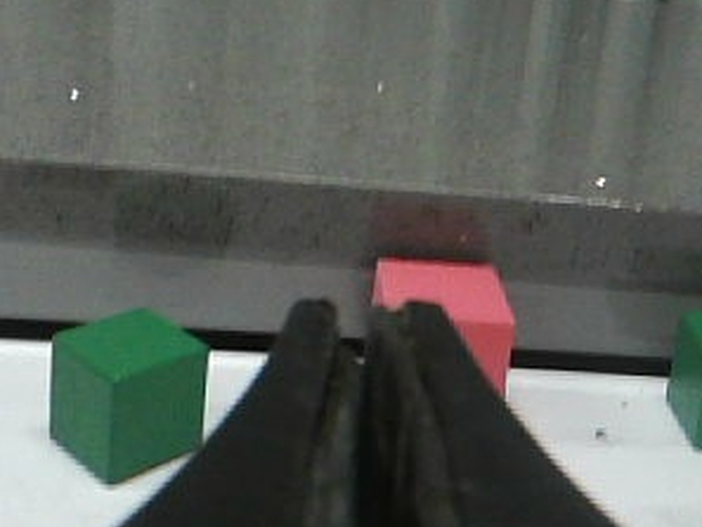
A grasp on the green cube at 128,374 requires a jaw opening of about 64 millimeters.
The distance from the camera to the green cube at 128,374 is 470 millimeters.
